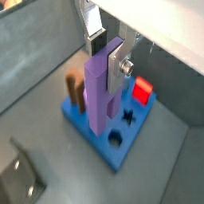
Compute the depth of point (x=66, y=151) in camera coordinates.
It's 0.39 metres away.
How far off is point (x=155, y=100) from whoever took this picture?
0.47 metres, roughly.
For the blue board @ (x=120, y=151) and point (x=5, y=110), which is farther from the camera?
Point (x=5, y=110), it's more distant.
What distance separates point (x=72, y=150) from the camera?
It's about 0.39 metres away.
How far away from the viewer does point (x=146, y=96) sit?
About 0.37 metres.
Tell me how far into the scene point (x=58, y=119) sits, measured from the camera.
It's 0.44 metres away.
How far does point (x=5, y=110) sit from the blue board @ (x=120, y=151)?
approx 0.42 metres
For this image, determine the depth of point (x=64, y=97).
0.47 metres.
